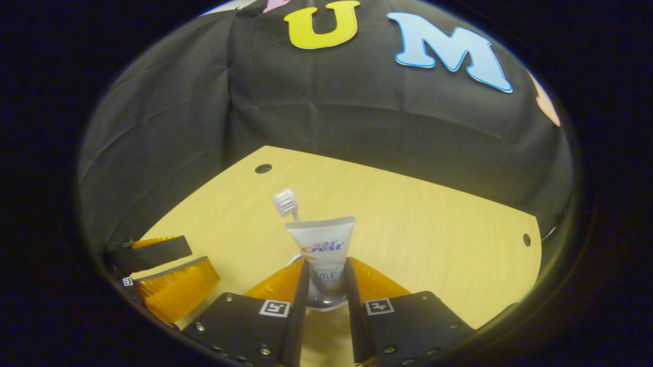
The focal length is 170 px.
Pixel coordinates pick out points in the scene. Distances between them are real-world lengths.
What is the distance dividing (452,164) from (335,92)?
0.47 m

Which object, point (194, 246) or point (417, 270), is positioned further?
point (194, 246)

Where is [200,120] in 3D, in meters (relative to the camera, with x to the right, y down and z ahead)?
(-0.596, -0.349, 0.565)

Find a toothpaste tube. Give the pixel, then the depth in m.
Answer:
(323, 246), 0.110 m

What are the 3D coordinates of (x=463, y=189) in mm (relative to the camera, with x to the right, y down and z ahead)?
(459, 20, 419)

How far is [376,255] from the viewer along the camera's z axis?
24.3 centimetres

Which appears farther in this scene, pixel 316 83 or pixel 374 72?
pixel 316 83

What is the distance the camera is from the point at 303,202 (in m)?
0.36

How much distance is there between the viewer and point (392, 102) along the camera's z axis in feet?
1.40

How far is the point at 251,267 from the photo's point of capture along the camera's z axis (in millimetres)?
223

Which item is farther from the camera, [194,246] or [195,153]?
[195,153]

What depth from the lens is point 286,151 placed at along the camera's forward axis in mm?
616

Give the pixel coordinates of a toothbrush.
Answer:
[286,203]

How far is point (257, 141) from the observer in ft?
2.59

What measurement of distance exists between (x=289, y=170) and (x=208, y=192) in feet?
0.85

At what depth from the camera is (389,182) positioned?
42.4 cm

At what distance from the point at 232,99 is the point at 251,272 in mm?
922

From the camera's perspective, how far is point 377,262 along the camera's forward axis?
0.760 ft

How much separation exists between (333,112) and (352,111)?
0.07 m
